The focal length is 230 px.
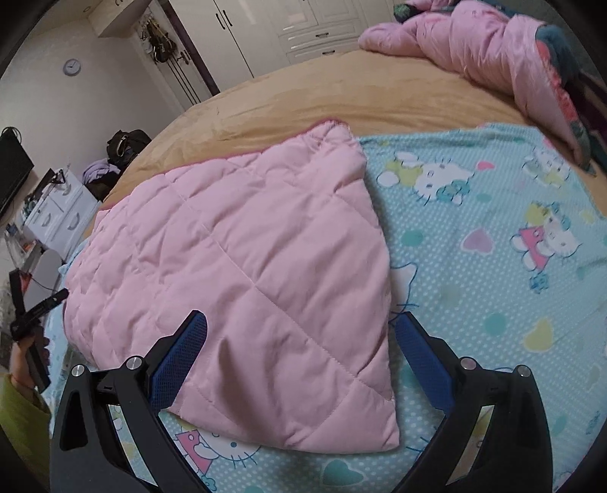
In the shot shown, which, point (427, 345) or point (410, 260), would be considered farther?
point (410, 260)

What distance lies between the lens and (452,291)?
0.524ft

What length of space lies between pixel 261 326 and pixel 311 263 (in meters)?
0.046

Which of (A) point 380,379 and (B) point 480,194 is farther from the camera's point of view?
(B) point 480,194

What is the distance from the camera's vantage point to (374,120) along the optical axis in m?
0.356

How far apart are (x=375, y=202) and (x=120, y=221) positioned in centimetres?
31.5

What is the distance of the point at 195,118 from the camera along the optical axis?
0.954m

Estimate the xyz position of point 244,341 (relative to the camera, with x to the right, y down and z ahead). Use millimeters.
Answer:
(-32, 52, 120)

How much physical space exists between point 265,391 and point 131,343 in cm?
12.0

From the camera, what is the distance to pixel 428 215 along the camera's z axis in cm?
20.9

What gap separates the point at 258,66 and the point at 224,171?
2333 mm

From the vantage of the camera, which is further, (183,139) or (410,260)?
(183,139)

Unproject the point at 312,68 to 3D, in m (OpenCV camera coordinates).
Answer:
(0.052, -0.863, 0.865)

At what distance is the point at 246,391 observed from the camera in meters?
0.111

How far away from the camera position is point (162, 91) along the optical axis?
2.211 m

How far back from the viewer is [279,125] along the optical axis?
1.490 ft

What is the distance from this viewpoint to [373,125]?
34.5 centimetres

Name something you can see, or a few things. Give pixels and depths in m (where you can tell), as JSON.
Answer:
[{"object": "blue sheet", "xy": [494, 234], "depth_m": 0.168}, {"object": "crumpled pink duvet", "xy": [494, 56]}]
